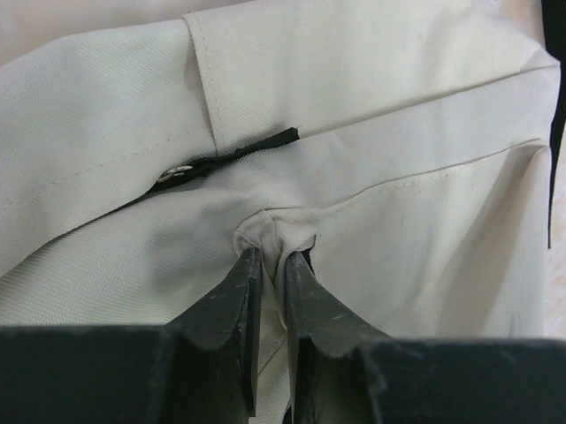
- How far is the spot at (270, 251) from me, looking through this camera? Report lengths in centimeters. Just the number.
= 14.3
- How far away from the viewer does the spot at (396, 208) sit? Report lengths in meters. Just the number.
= 0.187
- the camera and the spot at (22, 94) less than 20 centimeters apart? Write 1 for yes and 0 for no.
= 1
